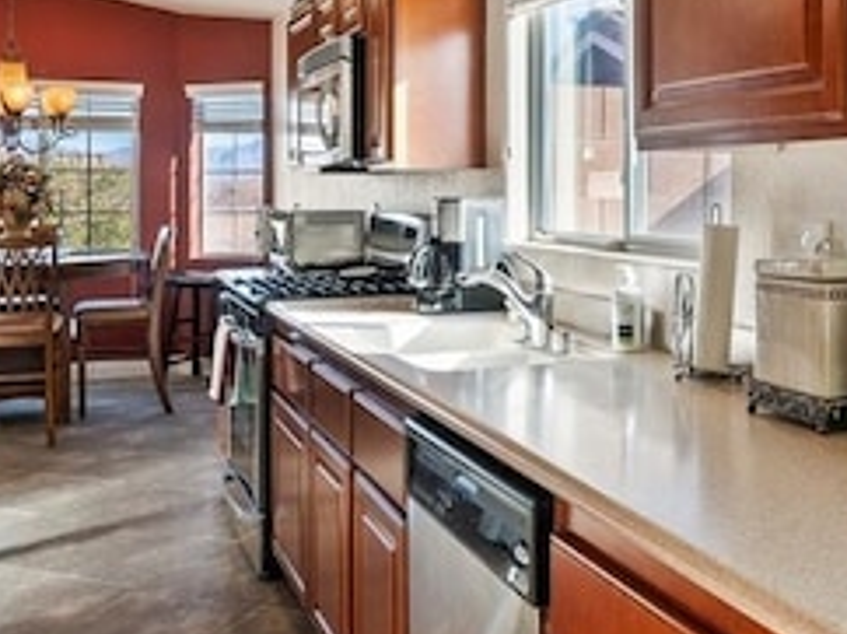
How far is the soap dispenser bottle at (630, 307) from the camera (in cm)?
240.2
